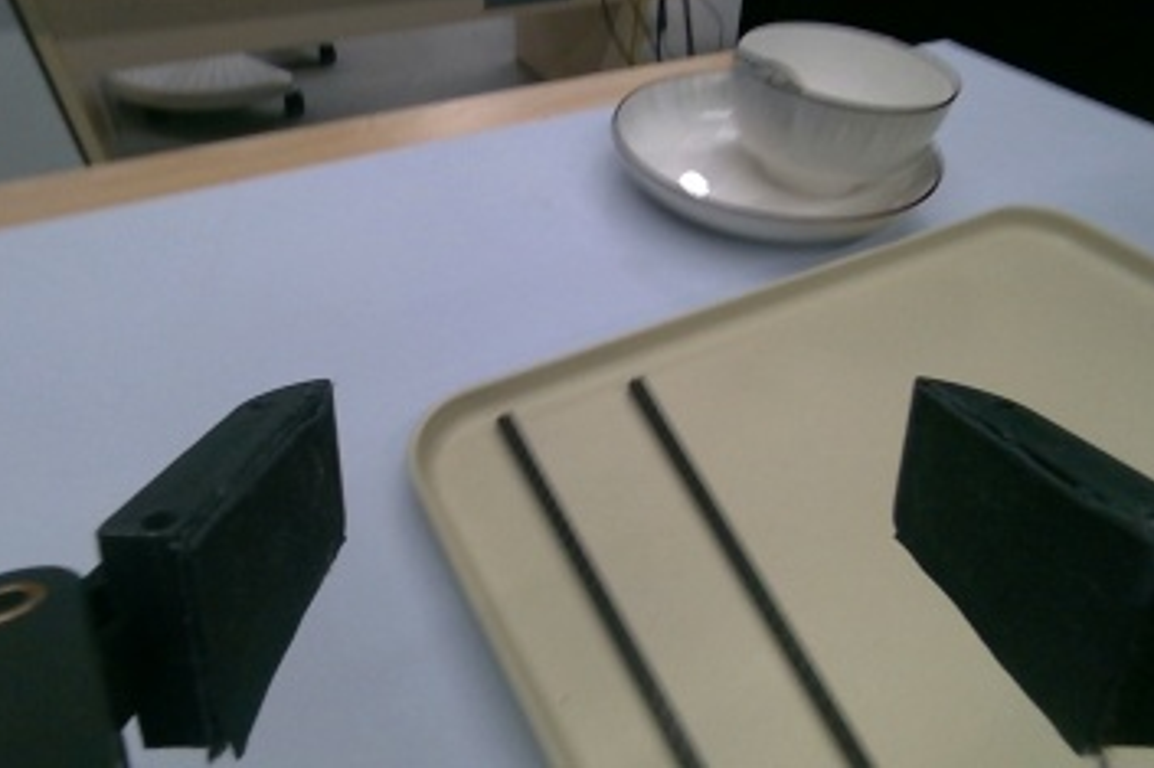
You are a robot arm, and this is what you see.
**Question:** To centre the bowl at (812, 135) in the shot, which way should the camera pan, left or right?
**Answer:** right

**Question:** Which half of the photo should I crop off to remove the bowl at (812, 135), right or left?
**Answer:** right

